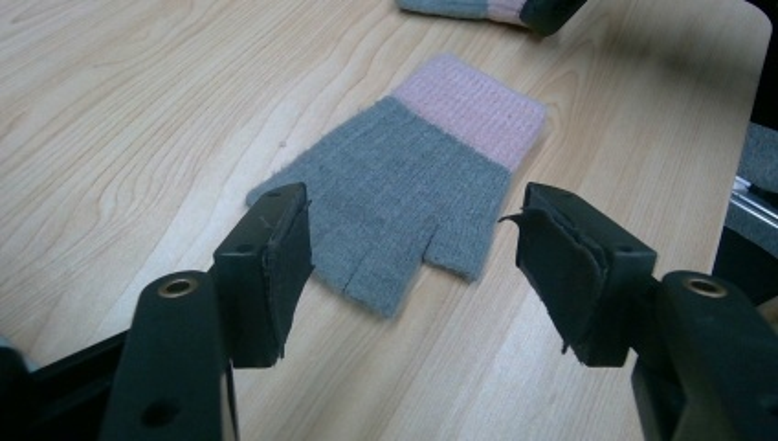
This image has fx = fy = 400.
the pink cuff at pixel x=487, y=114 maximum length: 7.8 cm
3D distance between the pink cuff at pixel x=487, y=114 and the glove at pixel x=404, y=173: 6.1 cm
